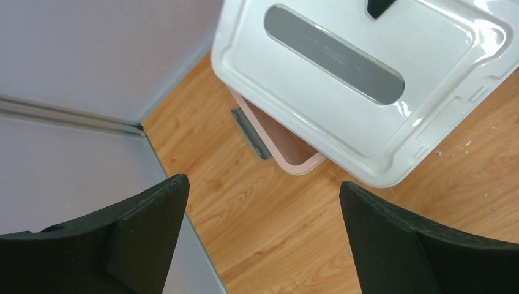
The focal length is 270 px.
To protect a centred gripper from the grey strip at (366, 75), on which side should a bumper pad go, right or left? right
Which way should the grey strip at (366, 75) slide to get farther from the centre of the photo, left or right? right
